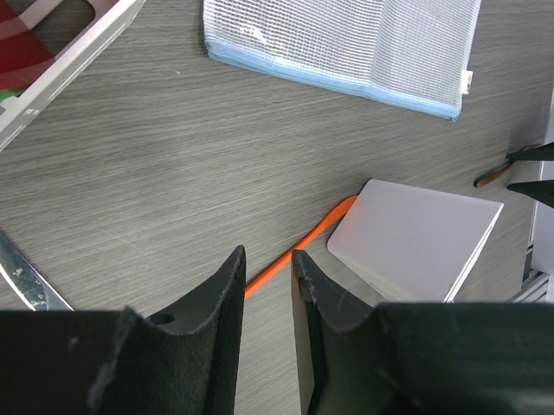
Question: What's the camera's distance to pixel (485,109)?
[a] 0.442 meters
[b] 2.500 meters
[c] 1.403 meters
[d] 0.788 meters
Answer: [a] 0.442 meters

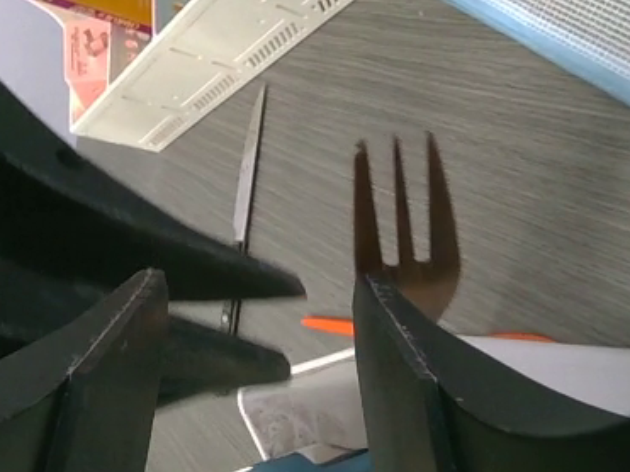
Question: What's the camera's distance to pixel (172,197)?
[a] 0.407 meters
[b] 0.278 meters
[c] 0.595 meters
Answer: [c] 0.595 meters

